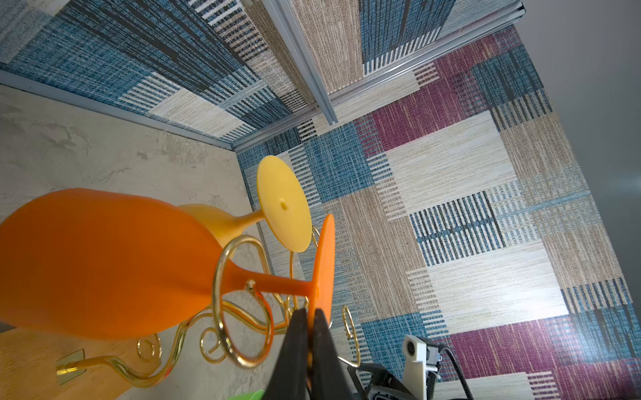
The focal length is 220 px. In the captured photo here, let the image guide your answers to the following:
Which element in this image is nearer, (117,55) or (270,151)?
(117,55)

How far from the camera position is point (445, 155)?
677 mm

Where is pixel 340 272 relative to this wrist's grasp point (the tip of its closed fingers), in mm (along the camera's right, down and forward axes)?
(112, 204, 682)

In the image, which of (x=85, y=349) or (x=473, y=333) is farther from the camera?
(x=473, y=333)

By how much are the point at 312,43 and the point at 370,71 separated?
0.880 feet

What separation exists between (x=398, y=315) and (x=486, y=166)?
0.503m

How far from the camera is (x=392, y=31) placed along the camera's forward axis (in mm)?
541

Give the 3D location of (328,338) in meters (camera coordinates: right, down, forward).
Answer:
(0.007, 0.045, 0.075)

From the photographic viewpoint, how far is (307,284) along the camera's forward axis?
9.4cm

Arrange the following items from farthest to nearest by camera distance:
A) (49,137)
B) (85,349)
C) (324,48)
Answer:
(324,48) → (49,137) → (85,349)

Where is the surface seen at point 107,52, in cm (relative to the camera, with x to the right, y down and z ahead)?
(-32.3, -21.3, 36.2)

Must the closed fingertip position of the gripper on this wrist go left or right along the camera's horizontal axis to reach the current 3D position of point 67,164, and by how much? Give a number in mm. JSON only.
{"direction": "left", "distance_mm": 366}

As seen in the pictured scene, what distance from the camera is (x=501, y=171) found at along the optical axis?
0.636m

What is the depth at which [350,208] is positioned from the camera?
2.500 ft

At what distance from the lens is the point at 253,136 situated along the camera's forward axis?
83.6 cm

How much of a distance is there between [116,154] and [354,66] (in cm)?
59.6

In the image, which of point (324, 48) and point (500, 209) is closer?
point (324, 48)

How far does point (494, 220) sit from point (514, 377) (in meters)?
0.425

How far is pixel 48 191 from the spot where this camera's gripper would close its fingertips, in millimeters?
425

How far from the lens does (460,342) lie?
0.679m

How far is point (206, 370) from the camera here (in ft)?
1.478

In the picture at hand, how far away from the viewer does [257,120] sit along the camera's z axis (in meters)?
0.753

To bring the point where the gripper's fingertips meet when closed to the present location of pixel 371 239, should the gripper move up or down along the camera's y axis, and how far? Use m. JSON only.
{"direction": "down", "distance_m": 0.091}

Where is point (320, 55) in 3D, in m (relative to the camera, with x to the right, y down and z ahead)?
(0.032, -0.312, 0.542)

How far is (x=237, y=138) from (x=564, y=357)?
1.151 m

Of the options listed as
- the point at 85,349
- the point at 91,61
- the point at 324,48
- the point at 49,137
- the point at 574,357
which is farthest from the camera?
the point at 574,357

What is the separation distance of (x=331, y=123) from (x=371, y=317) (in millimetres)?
617
